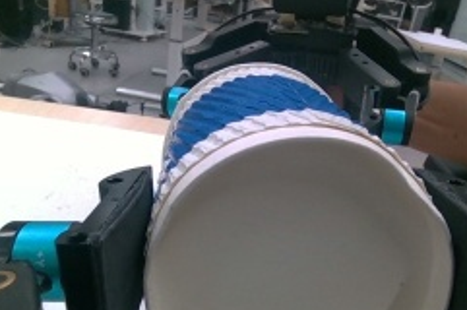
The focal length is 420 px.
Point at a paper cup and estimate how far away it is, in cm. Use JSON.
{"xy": [301, 264], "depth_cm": 8.1}
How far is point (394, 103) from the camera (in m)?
0.193
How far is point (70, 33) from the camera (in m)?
3.709
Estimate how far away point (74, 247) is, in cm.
7.1
